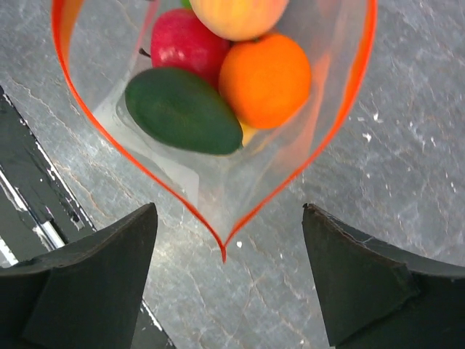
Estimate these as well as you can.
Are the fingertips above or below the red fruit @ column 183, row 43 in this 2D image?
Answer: below
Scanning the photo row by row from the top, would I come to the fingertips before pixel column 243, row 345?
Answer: yes
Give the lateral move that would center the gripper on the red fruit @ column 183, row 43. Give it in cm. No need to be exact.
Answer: left by 4 cm
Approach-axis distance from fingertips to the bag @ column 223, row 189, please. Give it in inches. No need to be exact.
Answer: about 5 in
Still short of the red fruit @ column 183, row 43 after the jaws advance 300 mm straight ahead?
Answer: no
